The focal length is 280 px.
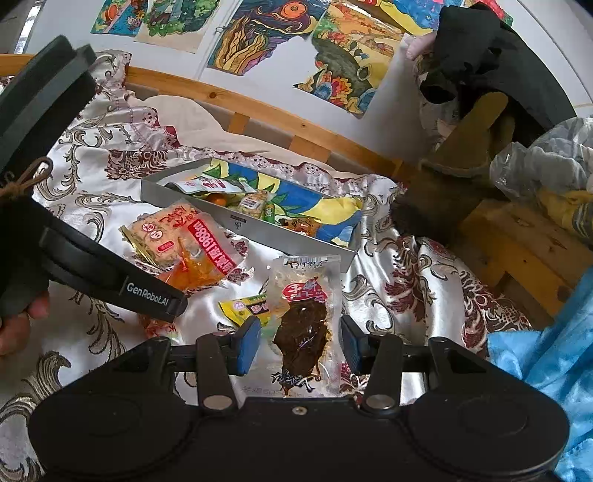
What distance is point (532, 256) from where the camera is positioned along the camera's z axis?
332mm

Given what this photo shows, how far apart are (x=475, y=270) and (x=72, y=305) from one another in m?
0.58

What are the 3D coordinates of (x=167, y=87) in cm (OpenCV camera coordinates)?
(-39.6, -50.0, 64.3)

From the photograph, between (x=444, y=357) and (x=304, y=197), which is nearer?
(x=444, y=357)

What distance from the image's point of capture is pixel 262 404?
56 millimetres

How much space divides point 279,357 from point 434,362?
7.4 centimetres

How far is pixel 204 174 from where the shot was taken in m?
0.56

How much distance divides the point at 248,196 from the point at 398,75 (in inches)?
26.86

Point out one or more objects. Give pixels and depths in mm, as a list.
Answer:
- dark jerky packet [304,326]: 132 mm
- wooden headboard [259,108]: 703 mm

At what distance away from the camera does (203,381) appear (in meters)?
0.06

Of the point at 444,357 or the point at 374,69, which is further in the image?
the point at 374,69

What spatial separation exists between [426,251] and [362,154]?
1.556 ft

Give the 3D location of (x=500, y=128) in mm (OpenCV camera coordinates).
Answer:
(379, -241, 383)

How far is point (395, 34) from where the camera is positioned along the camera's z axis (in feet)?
2.11

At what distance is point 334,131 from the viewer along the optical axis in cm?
80.1

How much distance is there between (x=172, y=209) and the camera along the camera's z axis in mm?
332

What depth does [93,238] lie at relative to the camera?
246 mm

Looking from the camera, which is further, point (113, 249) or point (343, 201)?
point (343, 201)
